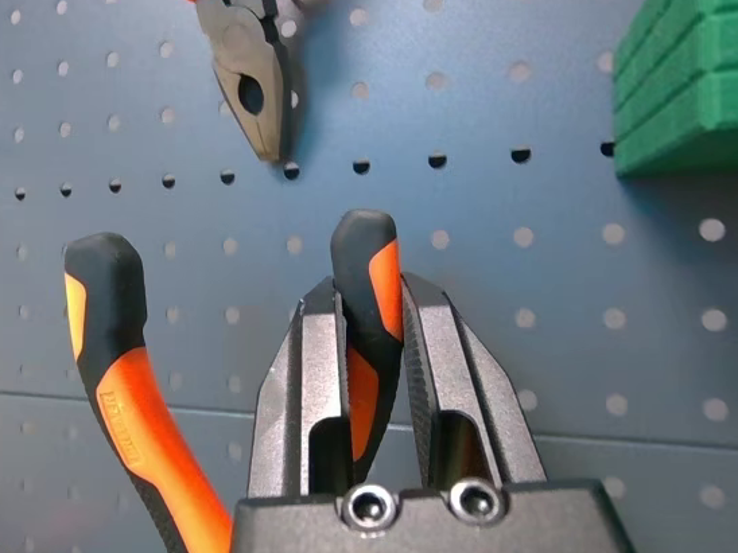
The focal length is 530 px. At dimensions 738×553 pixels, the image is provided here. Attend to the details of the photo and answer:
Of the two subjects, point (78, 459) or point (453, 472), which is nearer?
point (453, 472)

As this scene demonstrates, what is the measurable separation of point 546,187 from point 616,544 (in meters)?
0.109

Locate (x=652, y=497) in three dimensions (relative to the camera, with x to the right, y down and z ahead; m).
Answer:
(0.077, 0.060, 0.149)

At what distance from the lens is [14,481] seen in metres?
0.205

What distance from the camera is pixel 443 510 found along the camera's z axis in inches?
2.49

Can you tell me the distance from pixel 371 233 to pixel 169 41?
0.122 metres

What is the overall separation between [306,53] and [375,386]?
111 mm

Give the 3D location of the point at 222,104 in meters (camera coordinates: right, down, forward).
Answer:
(-0.049, -0.057, 0.173)

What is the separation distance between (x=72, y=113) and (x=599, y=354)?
19.5 cm

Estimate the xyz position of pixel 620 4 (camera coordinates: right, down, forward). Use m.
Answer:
(0.069, -0.074, 0.145)

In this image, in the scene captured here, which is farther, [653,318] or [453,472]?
[653,318]

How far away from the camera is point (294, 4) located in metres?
0.166

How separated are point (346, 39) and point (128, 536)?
0.190m

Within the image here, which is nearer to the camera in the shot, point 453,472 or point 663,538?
point 453,472

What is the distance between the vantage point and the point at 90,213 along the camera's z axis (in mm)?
189

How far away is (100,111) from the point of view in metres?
0.185

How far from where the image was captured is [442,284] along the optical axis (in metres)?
0.160

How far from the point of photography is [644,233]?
14.6cm

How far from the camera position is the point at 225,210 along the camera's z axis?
17.5cm

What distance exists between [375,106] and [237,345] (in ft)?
0.293

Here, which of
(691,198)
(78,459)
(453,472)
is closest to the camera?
(453,472)

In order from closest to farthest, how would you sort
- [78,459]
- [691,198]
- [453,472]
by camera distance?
1. [453,472]
2. [691,198]
3. [78,459]

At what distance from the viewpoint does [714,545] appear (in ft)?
0.474
